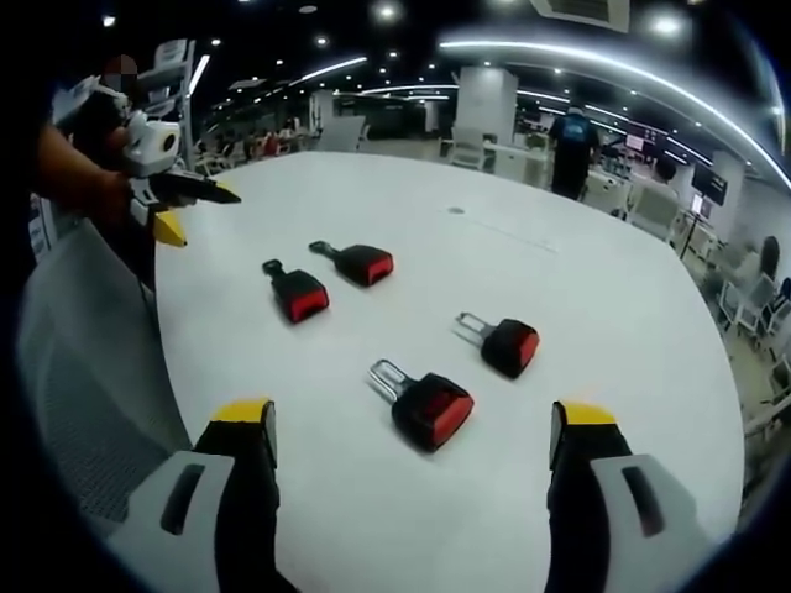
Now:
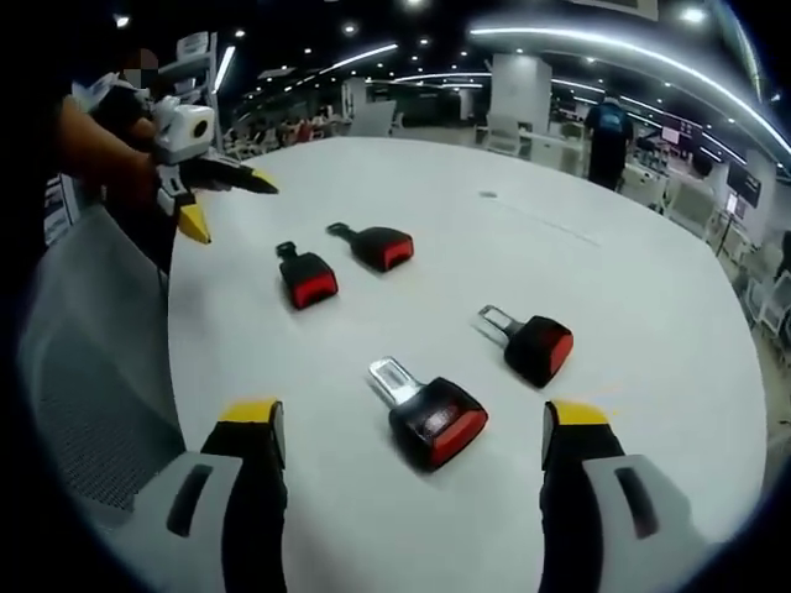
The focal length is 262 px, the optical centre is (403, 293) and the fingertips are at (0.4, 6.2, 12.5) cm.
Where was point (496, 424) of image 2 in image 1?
[480, 408]
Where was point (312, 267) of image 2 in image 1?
[303, 283]
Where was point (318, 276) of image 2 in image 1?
[310, 291]
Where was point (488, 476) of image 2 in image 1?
[479, 452]
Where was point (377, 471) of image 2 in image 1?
[386, 456]
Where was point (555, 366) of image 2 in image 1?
[525, 360]
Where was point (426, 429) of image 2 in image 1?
[427, 416]
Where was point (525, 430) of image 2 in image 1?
[505, 413]
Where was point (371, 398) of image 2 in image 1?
[372, 396]
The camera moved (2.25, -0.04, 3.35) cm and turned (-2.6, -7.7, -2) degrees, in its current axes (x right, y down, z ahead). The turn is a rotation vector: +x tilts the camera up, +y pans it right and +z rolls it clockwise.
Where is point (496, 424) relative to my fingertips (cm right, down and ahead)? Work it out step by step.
In image 1: (480, 408)
Lens distortion: too large to triangulate
Estimated depth ≈ 16.4 cm
Right of the camera ≈ 6.7 cm
Down from the camera ≈ 9.5 cm
From the fingertips = (right, down, depth) - fingertips = (6.7, 9.5, 16.4) - (0.4, 6.2, 12.5) = (6.3, 3.3, 3.9) cm
Between the fingers? no
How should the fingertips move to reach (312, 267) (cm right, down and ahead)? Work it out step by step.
In image 1: (303, 283)
Lens distortion: small
With the camera's turn undone = (303, 283) rotated by (2.6, 7.7, 2) degrees = (342, 269)
Disparity in x = 342 - 312 = 30 px
Pixels from centre = 342 - 403 = -61 px
Depth = (focal length × move right - pixels from centre × move ahead) / disparity = (262 × 2.25 - (-61) × 3.35) / 30 = (589.5 - (-204.35)) / 30 = 793.85 / 30 = 26.5 cm
Right of the camera ≈ -9.7 cm
Down from the camera ≈ -2.7 cm
From the fingertips = (right, down, depth) - fingertips = (-9.7, -2.7, 26.5) - (0.4, 6.2, 12.5) = (-10.1, -8.9, 14.0) cm
Between the fingers? no
